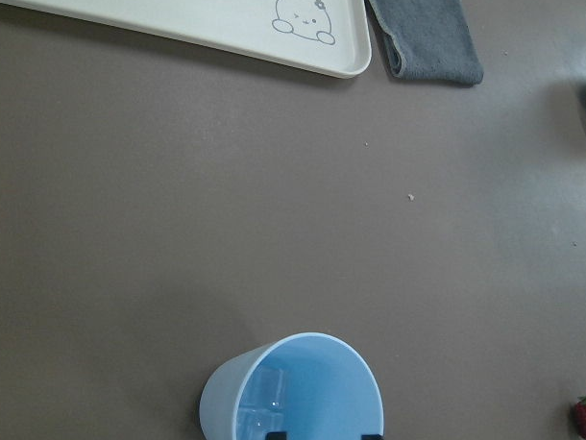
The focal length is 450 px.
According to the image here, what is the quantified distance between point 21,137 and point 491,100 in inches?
17.10

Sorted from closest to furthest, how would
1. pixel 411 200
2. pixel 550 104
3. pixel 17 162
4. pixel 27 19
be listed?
pixel 17 162 < pixel 27 19 < pixel 411 200 < pixel 550 104

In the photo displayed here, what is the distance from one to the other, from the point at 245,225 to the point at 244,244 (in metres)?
0.01

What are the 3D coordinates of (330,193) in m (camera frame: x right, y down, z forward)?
(0.029, -0.020, 0.340)

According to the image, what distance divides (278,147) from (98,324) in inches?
6.66

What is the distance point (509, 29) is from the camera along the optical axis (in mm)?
533

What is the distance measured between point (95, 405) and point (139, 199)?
116 millimetres

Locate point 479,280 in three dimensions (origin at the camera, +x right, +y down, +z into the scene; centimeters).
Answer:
(16.4, 5.3, 39.1)

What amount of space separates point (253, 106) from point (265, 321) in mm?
155

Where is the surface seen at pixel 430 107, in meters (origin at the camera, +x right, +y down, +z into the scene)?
(0.131, -0.107, 0.424)

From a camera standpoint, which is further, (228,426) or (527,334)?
(527,334)

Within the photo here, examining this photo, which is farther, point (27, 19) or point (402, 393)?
point (402, 393)

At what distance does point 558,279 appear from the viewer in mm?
444

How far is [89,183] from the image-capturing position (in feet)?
0.85

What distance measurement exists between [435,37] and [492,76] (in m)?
0.09

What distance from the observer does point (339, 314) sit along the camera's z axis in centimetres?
31.4

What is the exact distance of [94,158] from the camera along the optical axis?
10.44 inches

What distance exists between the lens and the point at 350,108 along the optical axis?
0.37 meters

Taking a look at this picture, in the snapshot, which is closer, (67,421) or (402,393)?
(67,421)

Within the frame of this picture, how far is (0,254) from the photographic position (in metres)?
0.23

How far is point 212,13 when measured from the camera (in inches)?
13.07

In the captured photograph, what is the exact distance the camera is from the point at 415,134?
1.324 ft

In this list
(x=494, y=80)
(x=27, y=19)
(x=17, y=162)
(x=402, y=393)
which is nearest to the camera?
(x=17, y=162)
